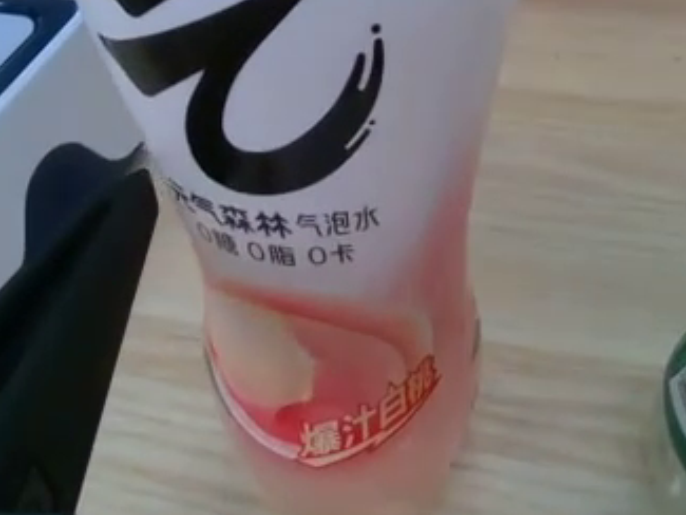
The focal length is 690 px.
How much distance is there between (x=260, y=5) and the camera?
0.074 metres

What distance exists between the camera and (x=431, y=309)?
0.422ft

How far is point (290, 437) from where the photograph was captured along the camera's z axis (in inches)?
5.65

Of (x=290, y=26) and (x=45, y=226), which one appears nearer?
(x=290, y=26)

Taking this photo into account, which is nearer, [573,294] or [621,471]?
[621,471]

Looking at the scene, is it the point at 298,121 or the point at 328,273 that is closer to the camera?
the point at 298,121

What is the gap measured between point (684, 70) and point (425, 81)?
0.933 ft

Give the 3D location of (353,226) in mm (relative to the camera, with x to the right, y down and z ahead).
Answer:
(2, -5, 103)

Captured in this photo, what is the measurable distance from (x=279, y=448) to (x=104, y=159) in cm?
16.7

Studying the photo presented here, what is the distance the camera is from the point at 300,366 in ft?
0.422

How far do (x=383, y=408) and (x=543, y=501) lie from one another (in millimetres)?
75

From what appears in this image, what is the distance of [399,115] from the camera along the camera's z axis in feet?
0.291

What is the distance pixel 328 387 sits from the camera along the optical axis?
0.436ft

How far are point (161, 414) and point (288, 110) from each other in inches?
6.03

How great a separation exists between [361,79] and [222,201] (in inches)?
1.14

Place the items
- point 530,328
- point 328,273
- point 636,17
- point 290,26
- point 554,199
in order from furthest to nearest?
point 636,17 → point 554,199 → point 530,328 → point 328,273 → point 290,26

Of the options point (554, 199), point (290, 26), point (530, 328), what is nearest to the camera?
point (290, 26)

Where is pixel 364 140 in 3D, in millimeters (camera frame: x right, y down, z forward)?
(3, -16, 91)

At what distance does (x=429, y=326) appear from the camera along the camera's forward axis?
5.20 inches

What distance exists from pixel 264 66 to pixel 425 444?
10.2cm

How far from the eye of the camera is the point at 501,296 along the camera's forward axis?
0.774ft

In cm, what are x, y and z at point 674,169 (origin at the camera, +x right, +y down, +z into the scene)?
(13.5, -3.6, 27.1)

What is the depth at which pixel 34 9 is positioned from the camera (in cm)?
24.8
